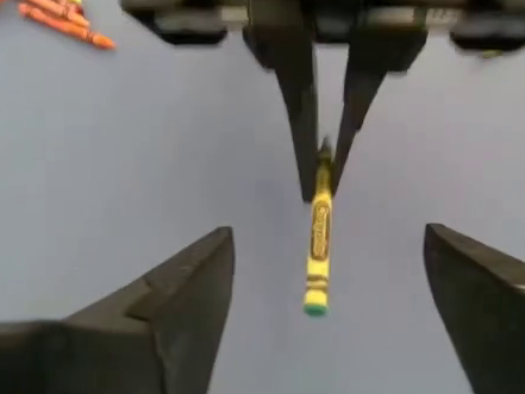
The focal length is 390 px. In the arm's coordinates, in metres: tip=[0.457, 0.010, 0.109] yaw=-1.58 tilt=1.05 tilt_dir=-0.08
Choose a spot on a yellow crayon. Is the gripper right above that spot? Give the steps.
Yellow crayon: pixel (318, 262)
Where the gripper would land: (306, 308)
Gap right in the image ~ 0.005 m
Gap up in the image ~ 0.018 m
Image right, in the arm's axes = (cos(yaw), sin(yaw)) = (cos(-1.58), sin(-1.58)) = (-0.009, -1.000)
Image up, in the arm's axes = (-sin(yaw), cos(yaw)) = (1.000, -0.009)
Move = gap right * image right + gap up * image up = 0.005 * (-0.009, -1.000) + 0.018 * (1.000, -0.009) = (0.018, -0.005) m
New position = tip + move = (0.457, 0.010) + (0.018, -0.005) = (0.475, 0.005) m
Length of the move = sqrt(0.018**2 + (-0.005)**2) = 0.019 m
Lined up (within 0.02 m)? 0.019 < 0.02, so yes
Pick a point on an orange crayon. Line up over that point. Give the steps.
Orange crayon: pixel (32, 12)
Where the gripper would land: (306, 308)
Gap right in the image ~ -0.222 m
Gap up in the image ~ 0.261 m
Image right, in the arm's axes = (cos(yaw), sin(yaw)) = (cos(-1.58), sin(-1.58)) = (-0.009, -1.000)
Image up, in the arm's axes = (-sin(yaw), cos(yaw)) = (1.000, -0.009)
Move = gap right * image right + gap up * image up = -0.222 * (-0.009, -1.000) + 0.261 * (1.000, -0.009) = (0.263, 0.220) m
New position = tip + move = (0.457, 0.010) + (0.263, 0.220) = (0.720, 0.230) m
Length of the move = sqrt(0.263**2 + 0.220**2) = 0.343 m
Lined up already (within 0.02 m)? 0.343 >= 0.02, so no
